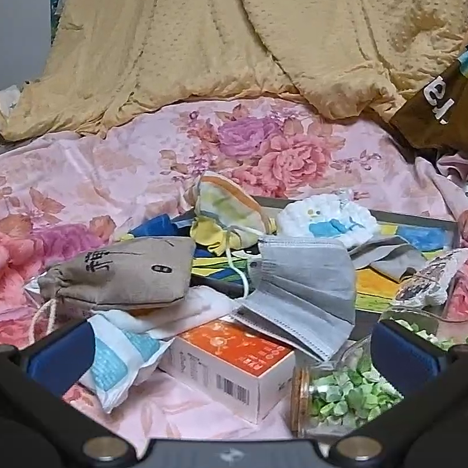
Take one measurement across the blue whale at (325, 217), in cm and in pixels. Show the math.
Real size ≈ 13.0 cm
Endpoints: (284, 208), (380, 230)
Apparent size = sqrt((380 - 284)^2 + (230 - 208)^2) = 98 px
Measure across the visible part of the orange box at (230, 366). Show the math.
Real size ≈ 5.8 cm
Endpoints: (211, 398), (251, 333)
Apparent size = sqrt((251 - 211)^2 + (398 - 333)^2) = 76 px
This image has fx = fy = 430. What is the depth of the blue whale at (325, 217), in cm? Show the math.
Depth = focal length * real size / apparent size = 430 * 13.0 / 98 = 57.0 cm
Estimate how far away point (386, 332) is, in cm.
11.9
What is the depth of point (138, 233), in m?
0.516
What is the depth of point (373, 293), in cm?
42.5
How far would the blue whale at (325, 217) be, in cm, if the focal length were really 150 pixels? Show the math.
Depth = focal length * real size / apparent size = 150 * 13.0 / 98 = 19.9 cm
